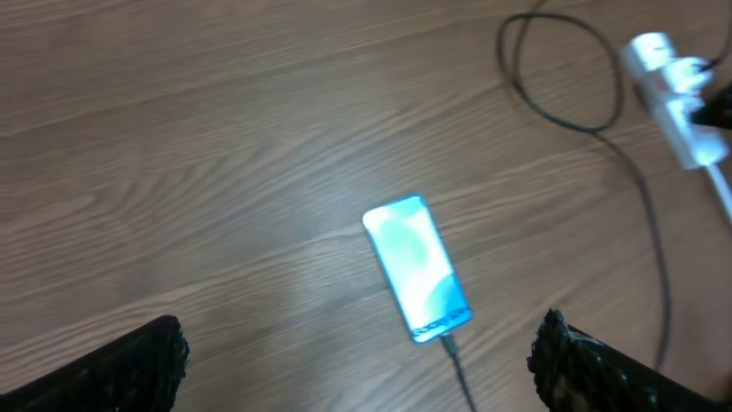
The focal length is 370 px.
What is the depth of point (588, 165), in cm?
50.7
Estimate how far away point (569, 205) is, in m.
0.489
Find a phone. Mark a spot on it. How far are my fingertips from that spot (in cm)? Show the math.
Where the fingertips would meet: at (363, 338), depth: about 9.5 cm
Phone: at (400, 227), depth: about 43.0 cm
Ahead = object depth - fingertip depth = 43.0 - 9.5 = 33.5 cm
Right of the fingertips: about 4.0 cm
Down from the fingertips: about -1.0 cm
Straight-line distance = sqrt(ahead^2 + right^2 + down^2) = sqrt(33.5^2 + 4.0^2 + (-1.0)^2) = 33.8 cm
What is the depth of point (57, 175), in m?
0.381
